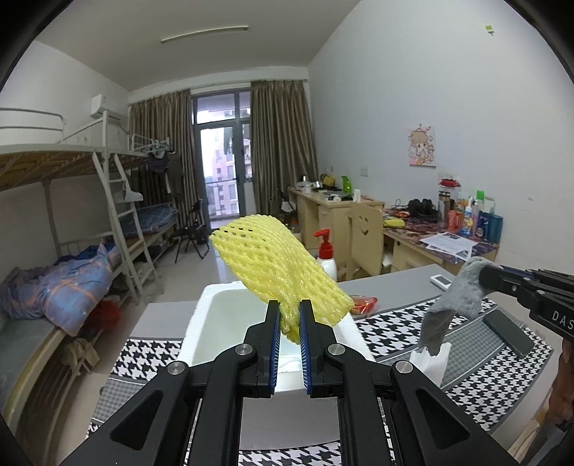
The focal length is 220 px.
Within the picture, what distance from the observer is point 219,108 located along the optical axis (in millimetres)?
3259

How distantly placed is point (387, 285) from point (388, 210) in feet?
3.70

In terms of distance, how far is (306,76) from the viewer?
3.16 m

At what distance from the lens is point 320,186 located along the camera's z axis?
2914mm

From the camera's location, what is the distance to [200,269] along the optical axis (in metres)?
2.51

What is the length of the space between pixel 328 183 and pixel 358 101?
1.26 meters

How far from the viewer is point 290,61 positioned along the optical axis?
9.368 feet

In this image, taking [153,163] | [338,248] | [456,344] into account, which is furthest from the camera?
[153,163]

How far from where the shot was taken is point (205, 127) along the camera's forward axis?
10.858ft

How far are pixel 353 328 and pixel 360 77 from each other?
8.440 feet

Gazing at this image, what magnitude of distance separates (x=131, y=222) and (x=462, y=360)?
3.53 meters

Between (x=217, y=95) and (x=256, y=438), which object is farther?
(x=217, y=95)

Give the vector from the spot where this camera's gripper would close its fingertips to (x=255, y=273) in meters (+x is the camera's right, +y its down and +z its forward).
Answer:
(-0.020, -0.020, 0.004)

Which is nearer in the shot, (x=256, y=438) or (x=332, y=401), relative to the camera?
(x=332, y=401)

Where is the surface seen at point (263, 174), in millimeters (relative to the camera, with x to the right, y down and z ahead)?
(-427, -1286, 3585)

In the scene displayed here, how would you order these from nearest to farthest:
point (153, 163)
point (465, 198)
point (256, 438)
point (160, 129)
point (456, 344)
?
point (256, 438) < point (456, 344) < point (465, 198) < point (153, 163) < point (160, 129)

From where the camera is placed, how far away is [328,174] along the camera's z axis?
127.53 inches

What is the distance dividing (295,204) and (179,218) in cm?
201.5

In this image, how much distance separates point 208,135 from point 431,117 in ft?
11.52

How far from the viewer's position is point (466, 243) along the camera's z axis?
0.81 meters

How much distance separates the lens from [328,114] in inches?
110.96

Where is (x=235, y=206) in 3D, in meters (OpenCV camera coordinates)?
(-0.972, -0.784, 3.886)

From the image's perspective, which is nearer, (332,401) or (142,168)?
(332,401)

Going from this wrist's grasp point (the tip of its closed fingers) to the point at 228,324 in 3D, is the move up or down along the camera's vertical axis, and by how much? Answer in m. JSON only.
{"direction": "down", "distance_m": 0.069}

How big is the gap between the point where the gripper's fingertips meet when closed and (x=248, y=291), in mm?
166

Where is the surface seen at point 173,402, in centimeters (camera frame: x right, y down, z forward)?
(-3.5, 4.7, 4.9)

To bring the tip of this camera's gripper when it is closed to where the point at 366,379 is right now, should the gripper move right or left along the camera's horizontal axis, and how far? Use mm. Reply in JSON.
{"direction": "right", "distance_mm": 26}
